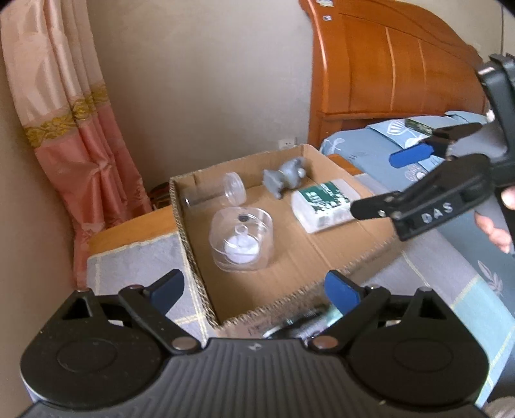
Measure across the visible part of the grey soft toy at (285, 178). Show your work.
True size ≈ 7.1 cm
Edges: (265, 186), (305, 171)
Apparent size = sqrt((305 - 265)^2 + (186 - 171)^2) = 43 px
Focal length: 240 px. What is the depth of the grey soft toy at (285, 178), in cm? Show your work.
Distance from the camera = focal length * true size / apparent size = 240 * 7.1 / 43 = 39.6 cm
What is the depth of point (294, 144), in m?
1.054
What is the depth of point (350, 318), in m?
0.071
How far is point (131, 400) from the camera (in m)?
0.035
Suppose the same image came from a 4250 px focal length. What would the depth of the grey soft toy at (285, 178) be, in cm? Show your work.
Distance from the camera = focal length * true size / apparent size = 4250 * 7.1 / 43 = 701.7 cm
